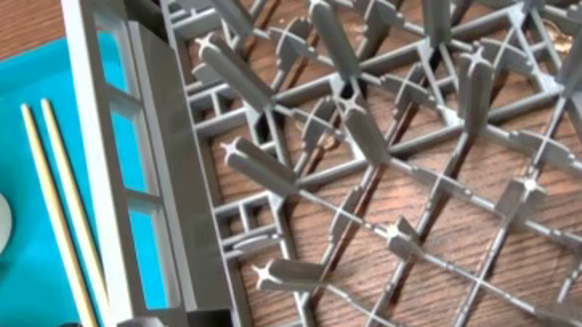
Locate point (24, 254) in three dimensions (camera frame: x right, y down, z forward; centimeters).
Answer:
(-16.9, 5.8, 34.9)

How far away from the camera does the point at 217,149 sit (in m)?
0.324

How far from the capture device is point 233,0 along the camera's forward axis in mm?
287

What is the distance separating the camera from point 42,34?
1.292 ft

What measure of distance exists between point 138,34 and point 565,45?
0.230 metres

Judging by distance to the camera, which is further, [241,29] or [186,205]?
[241,29]

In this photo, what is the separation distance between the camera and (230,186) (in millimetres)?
316

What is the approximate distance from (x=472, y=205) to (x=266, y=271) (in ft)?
0.416

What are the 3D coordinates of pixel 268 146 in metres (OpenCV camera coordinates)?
(-0.012, -0.009, 0.293)

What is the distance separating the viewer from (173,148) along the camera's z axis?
280mm

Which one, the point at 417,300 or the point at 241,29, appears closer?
the point at 417,300

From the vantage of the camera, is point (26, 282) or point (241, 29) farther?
point (26, 282)

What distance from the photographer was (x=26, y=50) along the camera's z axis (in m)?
0.395

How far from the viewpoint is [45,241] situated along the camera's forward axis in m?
0.346

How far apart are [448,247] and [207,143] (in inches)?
6.09

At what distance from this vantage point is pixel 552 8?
10.43 inches

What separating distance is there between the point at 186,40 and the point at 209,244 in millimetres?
141

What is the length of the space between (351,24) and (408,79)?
0.057 m

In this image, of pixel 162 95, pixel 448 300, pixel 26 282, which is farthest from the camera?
pixel 26 282

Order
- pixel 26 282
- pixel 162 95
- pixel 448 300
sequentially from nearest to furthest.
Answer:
pixel 448 300
pixel 162 95
pixel 26 282

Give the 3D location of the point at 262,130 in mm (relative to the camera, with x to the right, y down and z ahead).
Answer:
(-16, -19, 307)

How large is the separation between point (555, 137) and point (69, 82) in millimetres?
313

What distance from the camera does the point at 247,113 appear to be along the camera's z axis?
304mm
